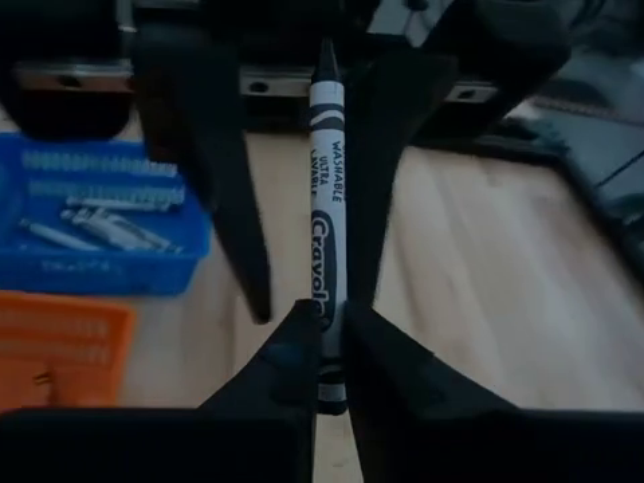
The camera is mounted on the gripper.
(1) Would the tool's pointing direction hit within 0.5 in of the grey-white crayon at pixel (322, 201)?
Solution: No
